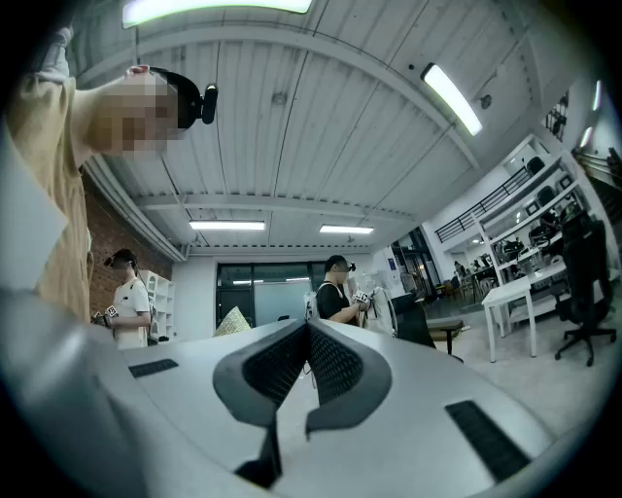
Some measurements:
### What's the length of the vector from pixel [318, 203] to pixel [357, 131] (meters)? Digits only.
1.40

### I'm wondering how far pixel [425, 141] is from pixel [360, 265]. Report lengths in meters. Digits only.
4.16

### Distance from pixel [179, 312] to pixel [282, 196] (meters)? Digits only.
4.04

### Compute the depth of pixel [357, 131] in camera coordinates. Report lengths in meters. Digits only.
1.58

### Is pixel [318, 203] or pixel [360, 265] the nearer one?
pixel [318, 203]

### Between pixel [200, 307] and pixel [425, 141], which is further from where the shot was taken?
pixel [200, 307]

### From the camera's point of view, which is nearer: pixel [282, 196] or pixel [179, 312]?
pixel [282, 196]

